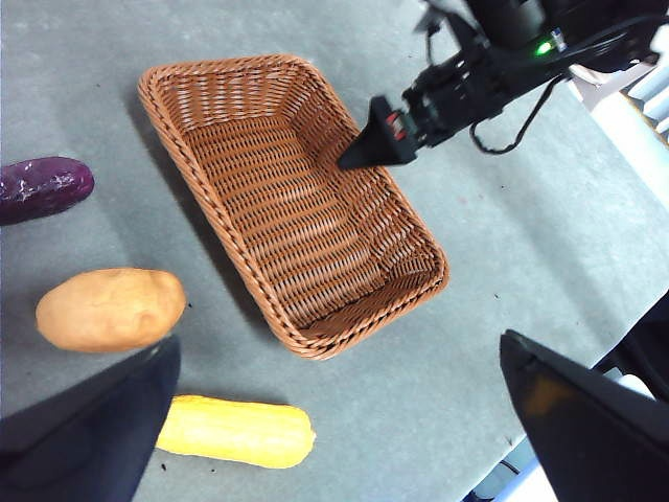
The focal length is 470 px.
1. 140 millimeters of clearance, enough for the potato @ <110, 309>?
Yes
